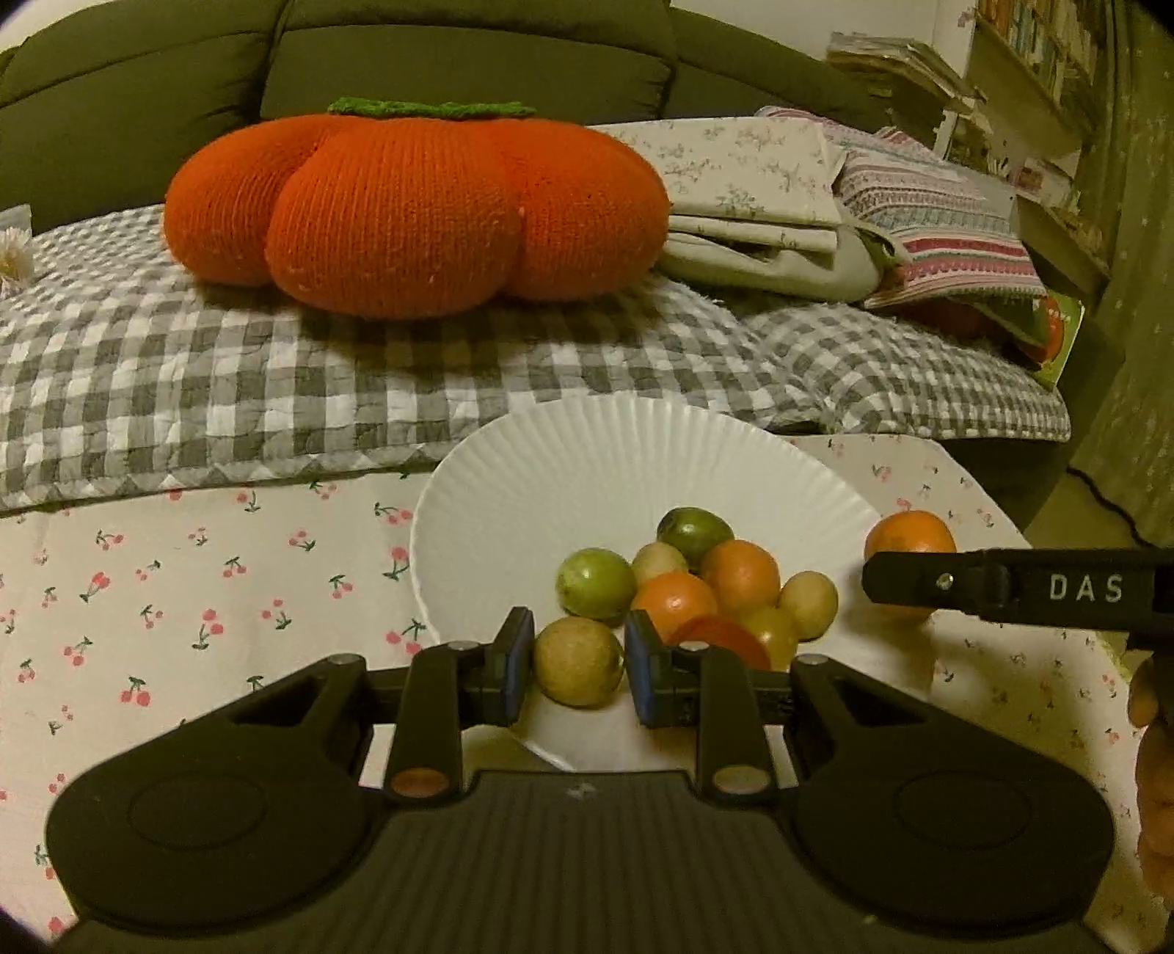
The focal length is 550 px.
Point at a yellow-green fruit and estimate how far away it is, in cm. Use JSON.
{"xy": [577, 660], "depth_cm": 14.6}
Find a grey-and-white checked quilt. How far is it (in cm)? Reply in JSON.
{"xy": [140, 379], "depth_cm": 20.8}
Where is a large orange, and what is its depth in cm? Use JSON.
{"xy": [679, 597], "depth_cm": 18.7}
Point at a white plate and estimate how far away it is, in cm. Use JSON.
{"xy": [548, 481], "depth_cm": 24.2}
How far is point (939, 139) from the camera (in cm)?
97.0
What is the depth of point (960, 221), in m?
0.47
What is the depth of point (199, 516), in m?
0.21
